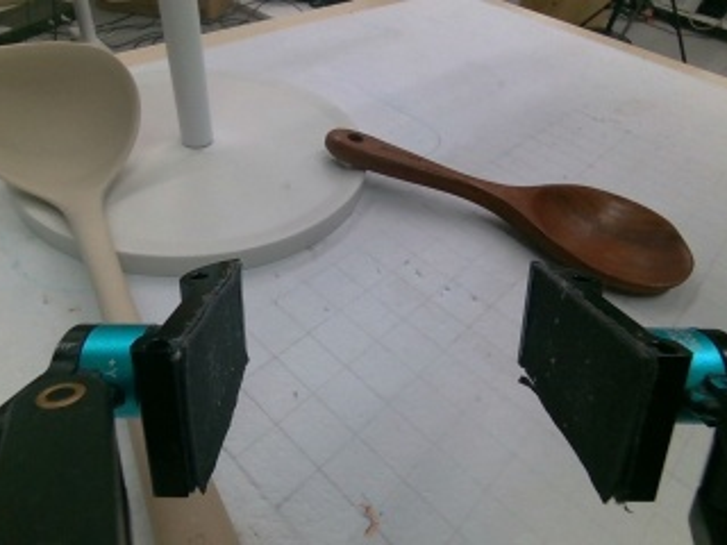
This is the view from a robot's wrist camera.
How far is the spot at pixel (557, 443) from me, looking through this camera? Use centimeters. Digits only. 19.9
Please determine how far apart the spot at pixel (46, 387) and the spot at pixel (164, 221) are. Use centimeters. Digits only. 19.0
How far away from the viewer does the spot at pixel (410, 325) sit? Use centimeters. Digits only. 23.1
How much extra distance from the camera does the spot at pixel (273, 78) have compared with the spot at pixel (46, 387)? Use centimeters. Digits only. 32.9
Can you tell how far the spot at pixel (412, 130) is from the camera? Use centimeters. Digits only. 36.3
